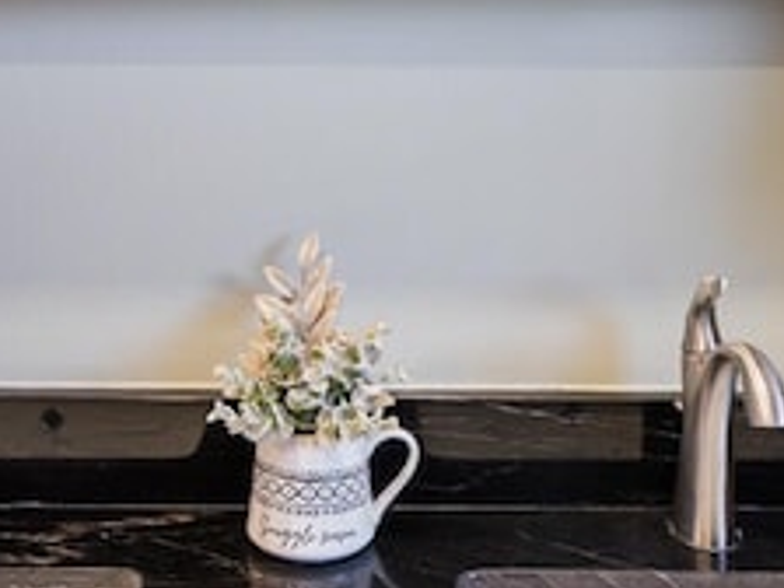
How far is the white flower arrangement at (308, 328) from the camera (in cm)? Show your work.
Edges: (312, 235), (312, 438)
Real size ≈ 15.5 cm
Size in the image = 438 - 235 = 203 px
Focal length ≈ 1190 px
Depth = focal length · real size / size in the image = 1190 · 15.5 / 203 = 90.9 cm
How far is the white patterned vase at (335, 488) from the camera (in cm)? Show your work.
Edges: (251, 468), (418, 468)
Real size ≈ 12.9 cm
Size in the image = 418 - 251 = 167 px
Depth = focal length · real size / size in the image = 1190 · 12.9 / 167 = 91.9 cm
